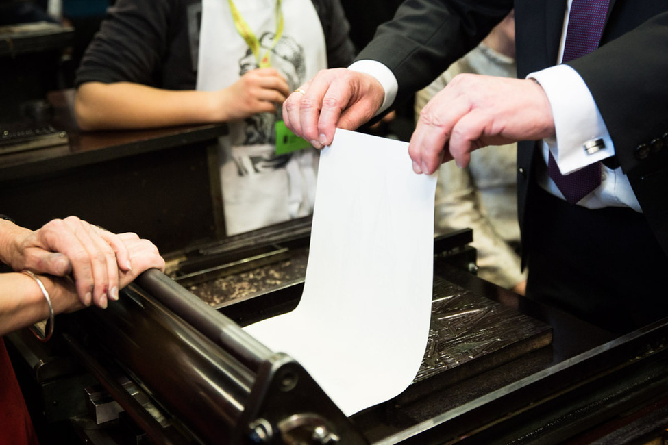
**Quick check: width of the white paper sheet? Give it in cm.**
11.2

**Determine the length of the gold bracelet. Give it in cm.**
6.1

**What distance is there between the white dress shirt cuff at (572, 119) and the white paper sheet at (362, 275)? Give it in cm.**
23.5

